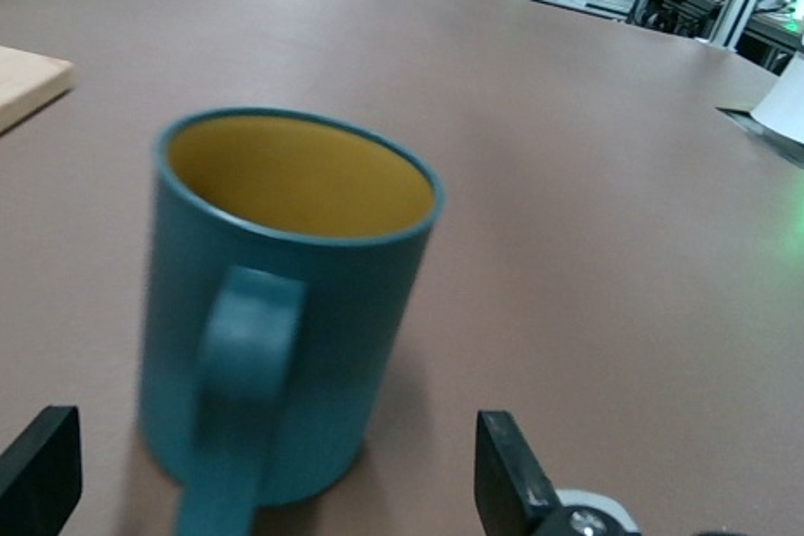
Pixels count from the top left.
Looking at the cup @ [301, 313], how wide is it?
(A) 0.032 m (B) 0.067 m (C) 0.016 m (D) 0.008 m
(B) 0.067 m
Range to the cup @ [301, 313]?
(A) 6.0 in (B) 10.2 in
(A) 6.0 in
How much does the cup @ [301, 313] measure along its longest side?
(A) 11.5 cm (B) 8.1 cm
(A) 11.5 cm
